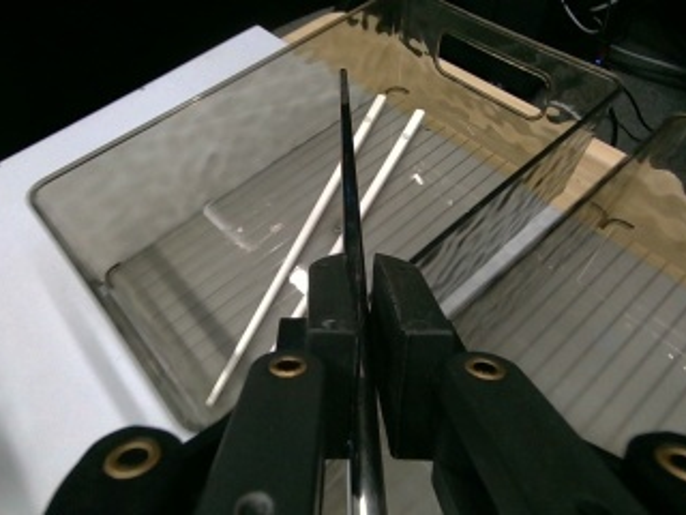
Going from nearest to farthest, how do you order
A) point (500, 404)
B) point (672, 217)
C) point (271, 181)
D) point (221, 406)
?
1. point (500, 404)
2. point (221, 406)
3. point (672, 217)
4. point (271, 181)

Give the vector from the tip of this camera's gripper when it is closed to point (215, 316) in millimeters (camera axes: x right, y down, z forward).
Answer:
(-73, 26, 143)

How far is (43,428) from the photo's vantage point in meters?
0.224

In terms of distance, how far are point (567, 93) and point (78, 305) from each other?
0.996 ft

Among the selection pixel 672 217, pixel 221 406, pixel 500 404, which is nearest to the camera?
pixel 500 404

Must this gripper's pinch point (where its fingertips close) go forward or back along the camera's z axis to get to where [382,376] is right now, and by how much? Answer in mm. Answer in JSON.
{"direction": "back", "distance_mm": 27}

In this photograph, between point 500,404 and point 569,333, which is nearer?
point 500,404

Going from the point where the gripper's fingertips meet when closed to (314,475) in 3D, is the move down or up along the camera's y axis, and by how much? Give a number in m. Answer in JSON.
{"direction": "down", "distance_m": 0.017}

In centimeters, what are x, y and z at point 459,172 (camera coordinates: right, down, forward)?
(7.6, -5.5, 31.0)

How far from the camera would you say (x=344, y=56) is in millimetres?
311

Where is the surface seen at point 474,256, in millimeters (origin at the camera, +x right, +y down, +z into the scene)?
(67, -1, 244)

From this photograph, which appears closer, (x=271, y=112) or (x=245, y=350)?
(x=245, y=350)

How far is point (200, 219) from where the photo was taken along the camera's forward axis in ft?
0.967

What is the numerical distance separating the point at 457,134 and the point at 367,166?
7.0cm

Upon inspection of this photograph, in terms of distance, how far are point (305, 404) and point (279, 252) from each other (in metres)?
0.222

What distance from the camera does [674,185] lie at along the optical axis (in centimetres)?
24.8

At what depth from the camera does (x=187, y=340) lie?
248 millimetres

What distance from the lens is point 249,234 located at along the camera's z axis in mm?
286

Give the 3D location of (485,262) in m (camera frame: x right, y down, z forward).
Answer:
(0.080, 0.003, 0.270)

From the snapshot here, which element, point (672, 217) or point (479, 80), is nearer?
point (672, 217)

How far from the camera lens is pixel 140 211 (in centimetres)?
26.6

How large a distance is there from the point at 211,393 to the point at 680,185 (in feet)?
0.852

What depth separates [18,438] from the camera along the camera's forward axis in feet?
0.726

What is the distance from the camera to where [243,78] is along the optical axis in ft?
0.858

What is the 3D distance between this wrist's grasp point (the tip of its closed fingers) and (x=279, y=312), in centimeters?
14.9

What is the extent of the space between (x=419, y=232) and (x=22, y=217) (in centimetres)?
26.5

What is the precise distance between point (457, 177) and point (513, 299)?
0.093m
